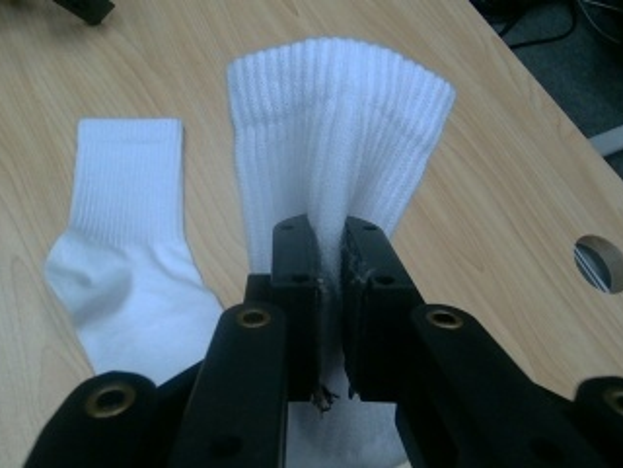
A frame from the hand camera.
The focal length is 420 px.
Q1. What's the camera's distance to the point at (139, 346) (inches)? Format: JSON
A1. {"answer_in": 9.5}

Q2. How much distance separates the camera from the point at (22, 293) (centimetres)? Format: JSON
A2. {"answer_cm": 23.8}

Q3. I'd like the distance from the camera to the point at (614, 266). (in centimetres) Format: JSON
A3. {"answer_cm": 37.2}

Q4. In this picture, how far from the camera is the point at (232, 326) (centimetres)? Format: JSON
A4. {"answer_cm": 6.9}

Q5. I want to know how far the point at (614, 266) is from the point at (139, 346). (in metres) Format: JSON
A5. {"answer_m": 0.380}

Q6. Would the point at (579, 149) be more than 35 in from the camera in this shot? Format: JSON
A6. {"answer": false}

